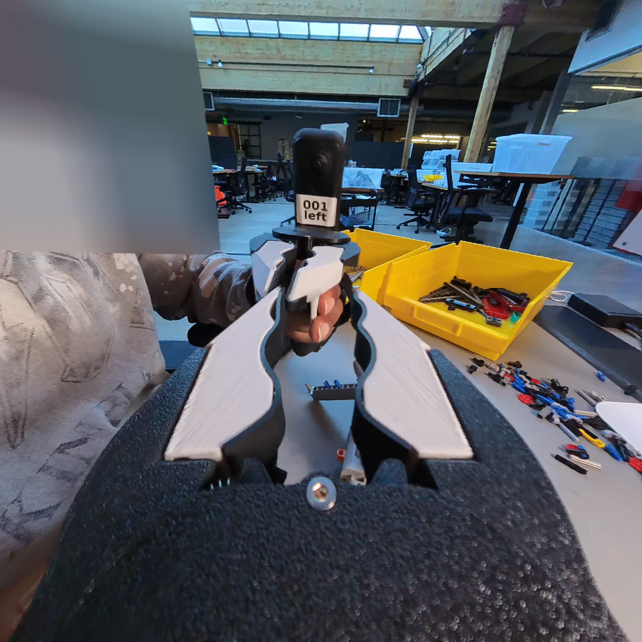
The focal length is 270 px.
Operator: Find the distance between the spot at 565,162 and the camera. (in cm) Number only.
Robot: 447.1
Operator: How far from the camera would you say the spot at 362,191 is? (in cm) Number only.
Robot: 270.4
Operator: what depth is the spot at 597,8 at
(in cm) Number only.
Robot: 385.8
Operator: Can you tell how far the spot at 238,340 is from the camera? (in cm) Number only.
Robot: 9.8
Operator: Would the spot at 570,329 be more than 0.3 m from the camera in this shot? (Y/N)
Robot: Y
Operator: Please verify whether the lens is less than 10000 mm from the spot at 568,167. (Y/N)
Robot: Y
